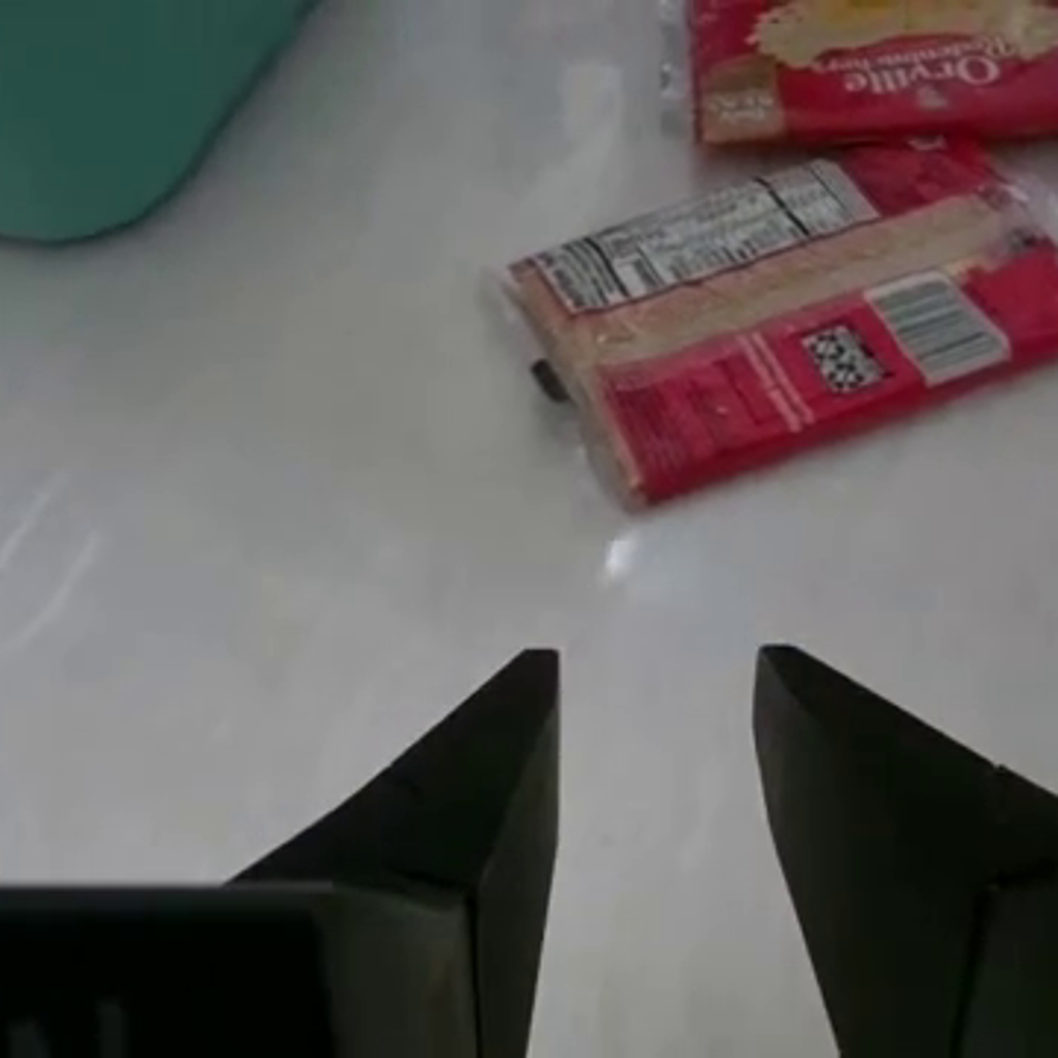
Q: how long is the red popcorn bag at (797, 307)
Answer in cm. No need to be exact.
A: about 16 cm
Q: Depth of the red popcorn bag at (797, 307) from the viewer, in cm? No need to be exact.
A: about 28 cm
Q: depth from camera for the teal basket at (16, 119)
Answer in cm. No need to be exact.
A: about 28 cm
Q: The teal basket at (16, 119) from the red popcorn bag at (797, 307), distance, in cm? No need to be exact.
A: about 24 cm
